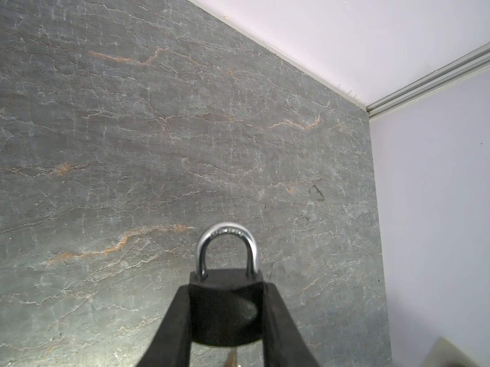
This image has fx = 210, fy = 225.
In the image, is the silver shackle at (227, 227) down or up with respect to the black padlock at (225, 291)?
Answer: up
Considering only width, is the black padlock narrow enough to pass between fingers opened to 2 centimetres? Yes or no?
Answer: No
